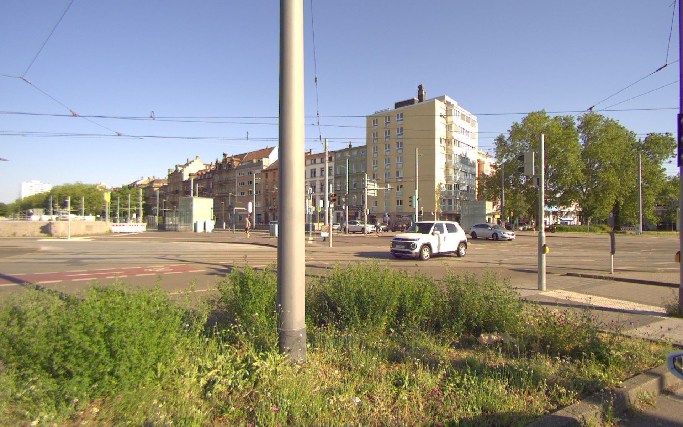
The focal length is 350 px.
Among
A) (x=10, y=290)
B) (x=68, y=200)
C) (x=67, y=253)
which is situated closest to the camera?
(x=10, y=290)

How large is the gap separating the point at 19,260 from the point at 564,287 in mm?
17195

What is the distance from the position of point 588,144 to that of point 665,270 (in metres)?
55.9

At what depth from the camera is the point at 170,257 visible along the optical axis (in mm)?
13674

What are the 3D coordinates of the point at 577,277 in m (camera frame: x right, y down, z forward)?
(6.32, 1.59, 9.50)

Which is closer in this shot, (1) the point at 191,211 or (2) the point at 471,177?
(1) the point at 191,211

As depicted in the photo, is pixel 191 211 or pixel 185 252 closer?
pixel 185 252

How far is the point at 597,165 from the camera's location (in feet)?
221

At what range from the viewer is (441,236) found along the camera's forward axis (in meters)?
14.9

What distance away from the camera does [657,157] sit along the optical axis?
62946mm

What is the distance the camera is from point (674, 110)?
548cm

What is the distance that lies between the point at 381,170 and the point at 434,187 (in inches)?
469

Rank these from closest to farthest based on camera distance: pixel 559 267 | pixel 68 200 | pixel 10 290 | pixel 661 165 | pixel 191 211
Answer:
1. pixel 10 290
2. pixel 559 267
3. pixel 68 200
4. pixel 191 211
5. pixel 661 165

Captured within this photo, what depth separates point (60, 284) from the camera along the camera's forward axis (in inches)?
310

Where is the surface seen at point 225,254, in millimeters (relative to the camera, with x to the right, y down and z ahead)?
(-5096, 1586, 15085)

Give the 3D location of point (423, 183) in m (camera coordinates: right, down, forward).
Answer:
(14.52, -5.70, 64.28)

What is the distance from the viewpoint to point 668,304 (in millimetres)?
5824

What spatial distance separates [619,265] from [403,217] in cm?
5540

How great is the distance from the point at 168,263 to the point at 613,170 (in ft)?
219

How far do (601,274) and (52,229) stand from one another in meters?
40.4

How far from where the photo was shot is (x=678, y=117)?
5443 mm

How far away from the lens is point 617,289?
7.89m

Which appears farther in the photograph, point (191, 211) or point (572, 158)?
point (572, 158)
